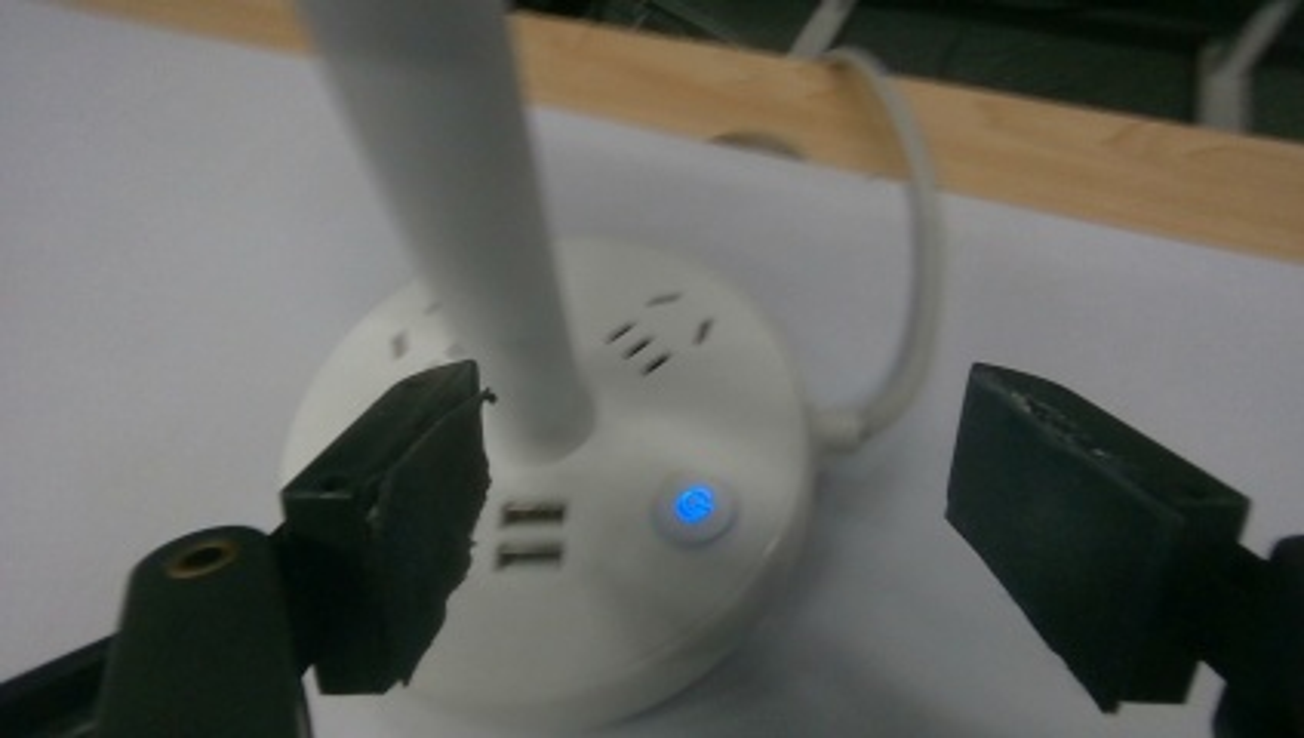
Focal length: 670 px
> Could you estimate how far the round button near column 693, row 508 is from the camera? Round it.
approximately 13 cm
